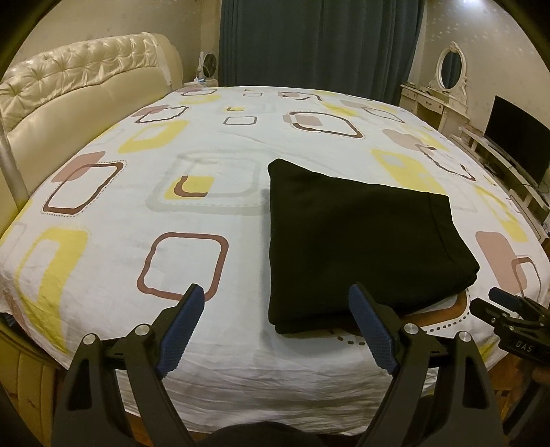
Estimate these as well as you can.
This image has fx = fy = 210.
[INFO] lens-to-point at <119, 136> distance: 56.0 centimeters
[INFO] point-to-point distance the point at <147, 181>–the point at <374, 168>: 48.9 centimeters
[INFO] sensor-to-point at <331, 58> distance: 202.2 centimeters
